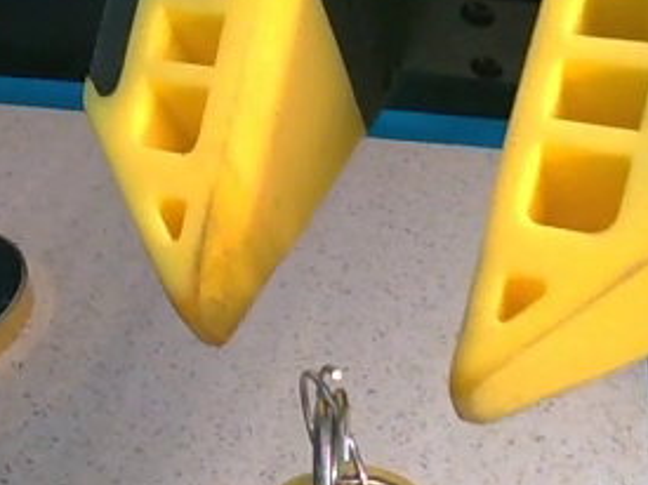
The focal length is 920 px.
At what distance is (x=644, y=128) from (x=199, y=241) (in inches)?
2.28

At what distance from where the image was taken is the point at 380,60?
0.175m

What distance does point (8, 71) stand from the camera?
2.931 ft

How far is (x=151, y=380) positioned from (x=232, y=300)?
407 mm

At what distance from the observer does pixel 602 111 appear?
11.2cm

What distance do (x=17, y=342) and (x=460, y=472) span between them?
0.899ft

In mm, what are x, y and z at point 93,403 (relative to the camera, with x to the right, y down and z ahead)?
(-128, 89, 512)

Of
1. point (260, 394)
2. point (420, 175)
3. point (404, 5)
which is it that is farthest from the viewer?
point (420, 175)

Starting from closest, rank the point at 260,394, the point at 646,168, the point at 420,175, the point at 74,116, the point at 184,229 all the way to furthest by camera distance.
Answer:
the point at 646,168 → the point at 184,229 → the point at 260,394 → the point at 420,175 → the point at 74,116

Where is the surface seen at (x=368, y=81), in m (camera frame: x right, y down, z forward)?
(0.008, -0.030, 0.171)

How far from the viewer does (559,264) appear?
0.105 m

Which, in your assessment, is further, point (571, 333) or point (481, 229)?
point (481, 229)

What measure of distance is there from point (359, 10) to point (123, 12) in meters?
0.046

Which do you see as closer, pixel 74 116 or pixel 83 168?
pixel 83 168

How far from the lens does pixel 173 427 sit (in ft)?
1.626

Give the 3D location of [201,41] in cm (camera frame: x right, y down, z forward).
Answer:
(-1.8, -2.9, 13.3)

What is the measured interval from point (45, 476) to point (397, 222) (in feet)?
0.973

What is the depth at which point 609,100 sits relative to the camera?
111 mm

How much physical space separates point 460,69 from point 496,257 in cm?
7.9

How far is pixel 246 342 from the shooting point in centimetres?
55.0

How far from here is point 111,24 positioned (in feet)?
0.439

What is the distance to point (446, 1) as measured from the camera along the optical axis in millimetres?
163

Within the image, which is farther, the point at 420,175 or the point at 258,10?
the point at 420,175
